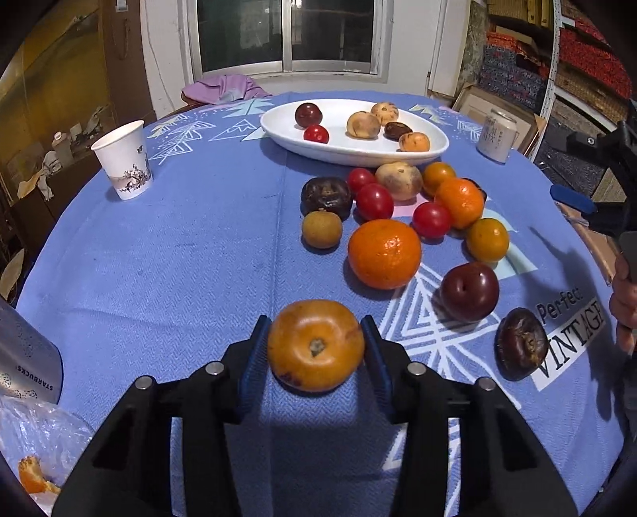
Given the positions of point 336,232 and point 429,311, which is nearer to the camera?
point 429,311

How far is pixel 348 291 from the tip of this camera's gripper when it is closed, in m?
0.04

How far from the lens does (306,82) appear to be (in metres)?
1.13

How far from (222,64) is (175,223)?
1487 mm

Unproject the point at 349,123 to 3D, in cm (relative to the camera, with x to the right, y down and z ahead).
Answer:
(4.8, -18.6, 29.1)

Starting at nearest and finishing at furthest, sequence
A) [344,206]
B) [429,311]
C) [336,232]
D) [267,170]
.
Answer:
1. [429,311]
2. [336,232]
3. [344,206]
4. [267,170]

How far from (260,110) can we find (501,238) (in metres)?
0.47

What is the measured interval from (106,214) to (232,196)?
17.5 centimetres

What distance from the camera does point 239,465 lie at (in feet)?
0.28

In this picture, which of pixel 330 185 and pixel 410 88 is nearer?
pixel 330 185

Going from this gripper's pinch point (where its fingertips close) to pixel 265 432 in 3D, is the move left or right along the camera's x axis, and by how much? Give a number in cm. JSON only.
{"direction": "left", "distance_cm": 2.4}

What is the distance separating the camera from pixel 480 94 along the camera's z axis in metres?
0.96

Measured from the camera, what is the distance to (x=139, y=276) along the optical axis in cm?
15.8

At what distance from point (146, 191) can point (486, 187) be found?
43.7 cm

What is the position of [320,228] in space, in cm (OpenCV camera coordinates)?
(0.4, -2.3, 16.6)

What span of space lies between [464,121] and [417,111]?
13.6cm

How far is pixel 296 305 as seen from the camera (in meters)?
0.11

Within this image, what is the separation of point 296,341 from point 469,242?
0.16m

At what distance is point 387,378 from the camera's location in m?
0.07

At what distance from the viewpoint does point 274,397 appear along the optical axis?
11.0cm

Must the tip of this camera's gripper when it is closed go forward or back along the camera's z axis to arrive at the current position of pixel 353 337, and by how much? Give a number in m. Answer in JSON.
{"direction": "back", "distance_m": 0.030}

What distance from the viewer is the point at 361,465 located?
8.6 cm

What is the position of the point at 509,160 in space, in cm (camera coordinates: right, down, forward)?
(39.8, -20.8, 34.8)

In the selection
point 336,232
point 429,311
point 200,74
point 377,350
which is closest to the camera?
point 377,350

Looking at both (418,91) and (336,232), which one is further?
(418,91)

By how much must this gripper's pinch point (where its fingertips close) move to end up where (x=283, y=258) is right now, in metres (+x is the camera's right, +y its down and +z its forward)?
(-0.022, -0.037, 0.042)

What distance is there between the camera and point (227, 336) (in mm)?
132
